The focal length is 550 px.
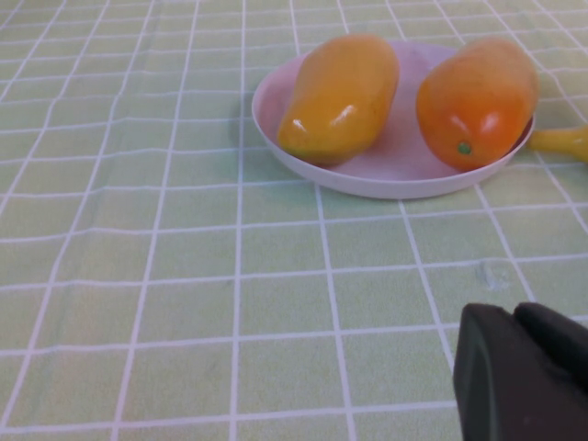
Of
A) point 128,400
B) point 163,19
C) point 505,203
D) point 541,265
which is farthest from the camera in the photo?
point 163,19

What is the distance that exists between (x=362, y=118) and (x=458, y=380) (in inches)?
9.37

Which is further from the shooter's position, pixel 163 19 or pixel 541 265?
pixel 163 19

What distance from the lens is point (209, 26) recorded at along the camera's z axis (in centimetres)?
54.5

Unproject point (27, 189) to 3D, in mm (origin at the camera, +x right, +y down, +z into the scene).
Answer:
(-169, -25, 359)

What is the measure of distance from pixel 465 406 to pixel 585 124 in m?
0.345

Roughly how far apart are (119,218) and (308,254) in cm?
11.8

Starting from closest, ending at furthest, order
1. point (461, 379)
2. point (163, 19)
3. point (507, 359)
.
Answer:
point (507, 359) < point (461, 379) < point (163, 19)

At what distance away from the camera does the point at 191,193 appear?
34.9 centimetres

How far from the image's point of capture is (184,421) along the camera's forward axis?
23.4 cm

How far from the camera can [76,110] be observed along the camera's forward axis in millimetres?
430

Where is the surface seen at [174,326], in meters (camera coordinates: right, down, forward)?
(-0.057, 0.048, 0.272)

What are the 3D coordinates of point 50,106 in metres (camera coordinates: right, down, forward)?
(-0.187, -0.096, 0.438)

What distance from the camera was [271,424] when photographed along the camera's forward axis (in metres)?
0.232

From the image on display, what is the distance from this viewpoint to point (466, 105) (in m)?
0.313

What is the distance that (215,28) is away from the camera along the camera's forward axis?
53.8cm

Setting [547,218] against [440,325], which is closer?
[440,325]

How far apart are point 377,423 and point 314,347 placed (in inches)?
1.77

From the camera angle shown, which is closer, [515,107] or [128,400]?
[128,400]

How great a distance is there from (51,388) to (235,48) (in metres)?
0.351

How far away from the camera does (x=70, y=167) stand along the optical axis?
1.230ft

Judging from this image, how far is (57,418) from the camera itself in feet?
0.780

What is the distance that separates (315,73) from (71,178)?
173 mm
